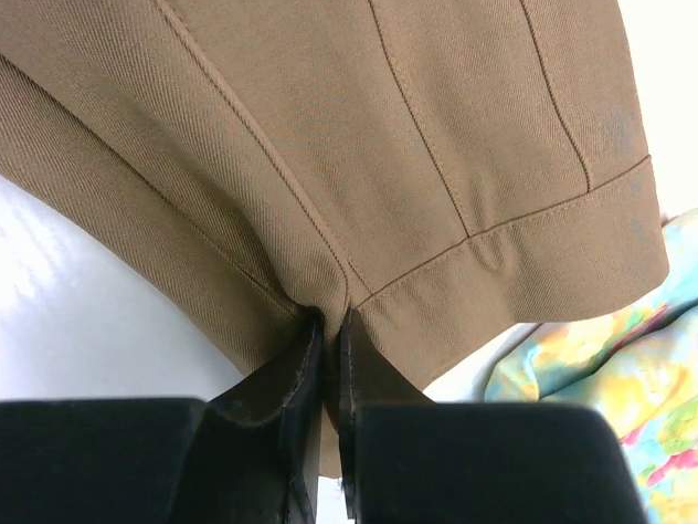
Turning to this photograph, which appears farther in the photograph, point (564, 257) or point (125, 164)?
point (564, 257)

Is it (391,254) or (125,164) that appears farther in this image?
(391,254)

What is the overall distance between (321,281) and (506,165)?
0.253 feet

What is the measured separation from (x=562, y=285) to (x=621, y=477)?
15.0cm

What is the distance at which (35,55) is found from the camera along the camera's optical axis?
0.324 ft

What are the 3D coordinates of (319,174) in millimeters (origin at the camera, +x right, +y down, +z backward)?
(-9, -27, -133)

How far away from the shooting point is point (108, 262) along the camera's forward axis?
0.122 meters

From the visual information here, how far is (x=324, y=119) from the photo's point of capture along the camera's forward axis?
130 mm

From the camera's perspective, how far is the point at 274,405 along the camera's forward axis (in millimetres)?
73

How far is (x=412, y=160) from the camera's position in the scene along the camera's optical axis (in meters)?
0.142

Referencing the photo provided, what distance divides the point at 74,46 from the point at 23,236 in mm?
49

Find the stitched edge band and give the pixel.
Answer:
[436,161]

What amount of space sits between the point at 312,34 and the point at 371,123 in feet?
0.098

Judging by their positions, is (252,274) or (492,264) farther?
(492,264)

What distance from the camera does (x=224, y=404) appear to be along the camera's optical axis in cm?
7.3

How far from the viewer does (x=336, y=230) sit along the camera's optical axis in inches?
5.45

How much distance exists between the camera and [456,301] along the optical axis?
0.529 ft

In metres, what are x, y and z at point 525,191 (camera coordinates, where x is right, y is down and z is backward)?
(0.063, -0.025, -0.156)
